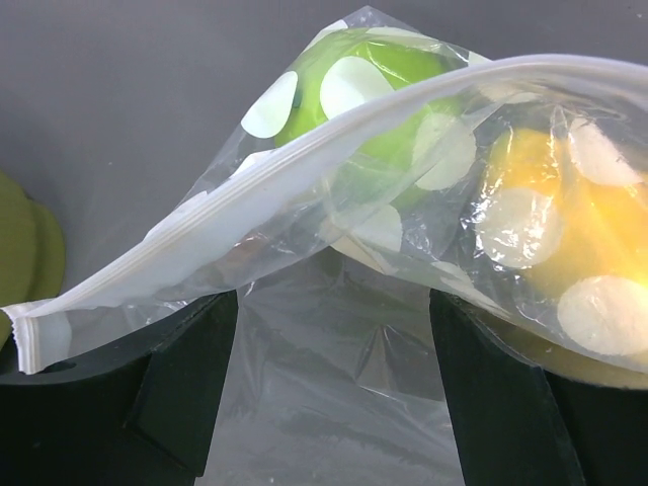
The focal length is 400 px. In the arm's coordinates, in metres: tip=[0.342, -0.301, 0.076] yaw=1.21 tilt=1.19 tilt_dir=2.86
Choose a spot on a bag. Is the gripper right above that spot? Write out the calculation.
Bag: pixel (478, 179)
Going straight down, the gripper lands at: (354, 314)
Error right in the picture ~ 0.054 m
Error up in the picture ~ 0.035 m
Picture right, in the arm's axes = (cos(yaw), sin(yaw)) = (cos(1.21), sin(1.21)) = (0.353, 0.936)
Picture up, in the arm's axes = (-sin(yaw), cos(yaw)) = (-0.936, 0.353)
Move = error right * picture right + error up * picture up = 0.054 * (0.353, 0.936) + 0.035 * (-0.936, 0.353) = (-0.014, 0.063) m
Target = tip + move = (0.342, -0.301) + (-0.014, 0.063) = (0.328, -0.238) m
Distance to move = sqrt((-0.014)**2 + 0.063**2) = 0.065 m
Lined up (within 0.02 m)? 0.065 >= 0.02, so no
